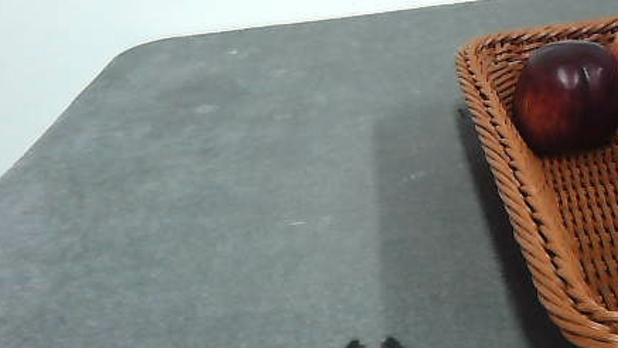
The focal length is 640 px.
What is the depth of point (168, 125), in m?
0.519
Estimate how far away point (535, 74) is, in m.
0.365
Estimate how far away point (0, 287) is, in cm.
35.6
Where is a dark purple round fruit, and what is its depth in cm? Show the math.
Position in the image: (569, 94)
Endpoints: (559, 41), (574, 149)
Span in the image = √((574 − 559)² + (149 − 41)²) = 109 px
True span ≈ 6.3 cm
Depth = focal length × true span ÷ span in the image = 640 × 6.3 ÷ 109 = 37.0 cm
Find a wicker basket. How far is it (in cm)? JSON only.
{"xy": [581, 210], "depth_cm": 33.8}
